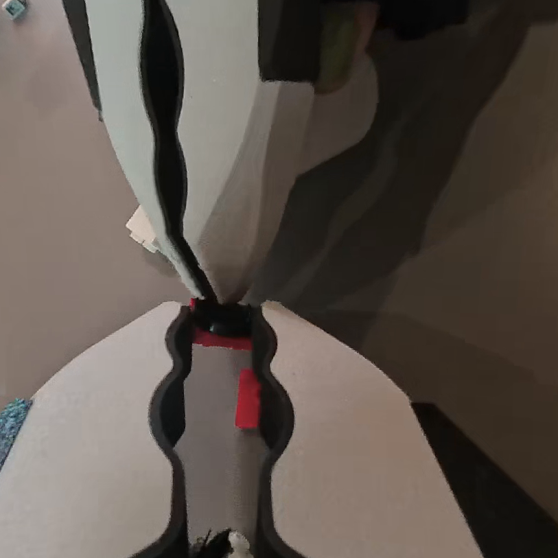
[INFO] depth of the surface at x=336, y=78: 0.130 metres
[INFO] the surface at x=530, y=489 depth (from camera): 0.113 metres
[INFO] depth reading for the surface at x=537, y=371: 0.123 metres
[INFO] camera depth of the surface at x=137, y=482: 0.074 metres
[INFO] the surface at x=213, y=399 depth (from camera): 0.152 metres
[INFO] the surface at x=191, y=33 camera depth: 0.117 metres
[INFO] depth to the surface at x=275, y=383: 0.098 metres
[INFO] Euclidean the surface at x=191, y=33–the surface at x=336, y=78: 0.033 metres
